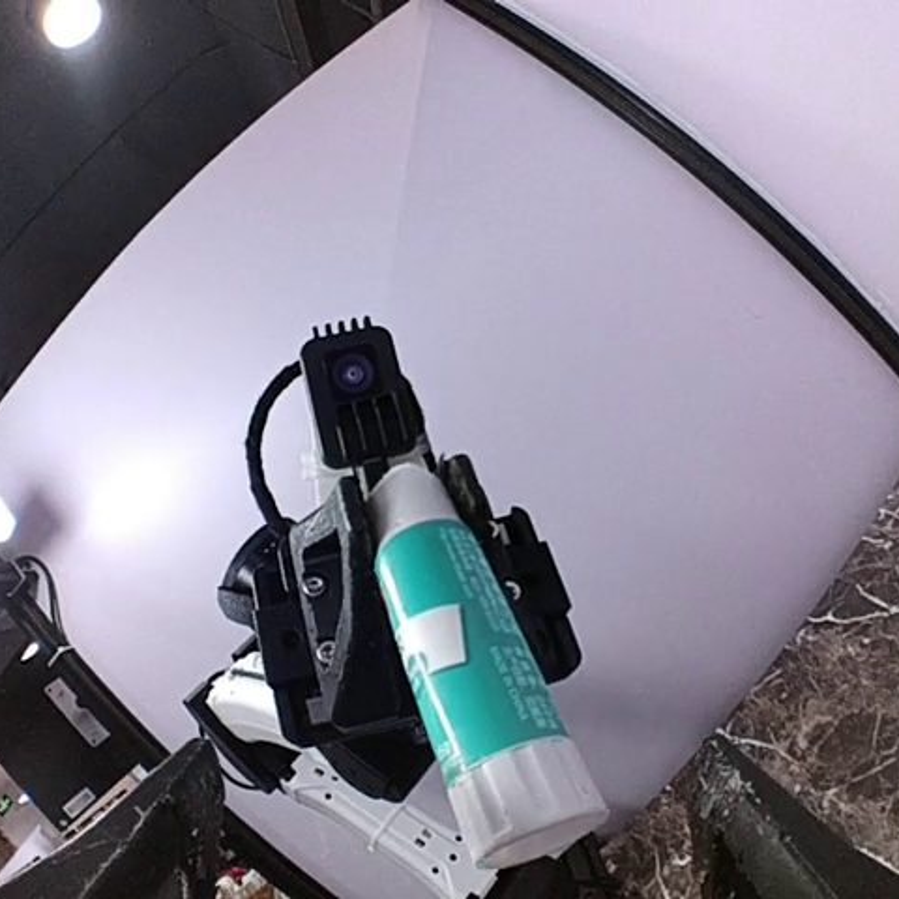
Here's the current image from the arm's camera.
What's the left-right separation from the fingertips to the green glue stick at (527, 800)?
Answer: In the left-right direction, the green glue stick at (527, 800) is displaced from the claw by 0.4in to the right.
